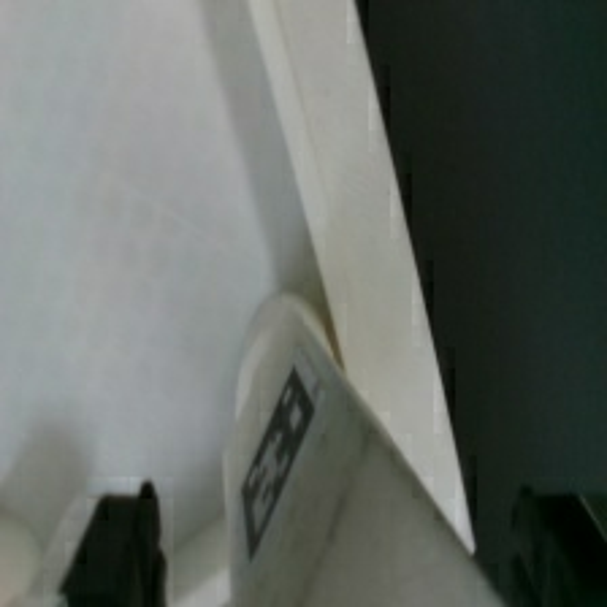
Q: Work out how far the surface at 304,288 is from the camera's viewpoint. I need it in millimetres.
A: 158
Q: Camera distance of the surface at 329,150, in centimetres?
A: 12.9
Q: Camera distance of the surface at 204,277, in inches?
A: 6.1
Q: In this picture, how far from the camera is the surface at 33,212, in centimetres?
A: 14.9
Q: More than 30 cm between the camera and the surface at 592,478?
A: No.
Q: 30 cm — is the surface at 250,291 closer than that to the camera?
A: Yes.
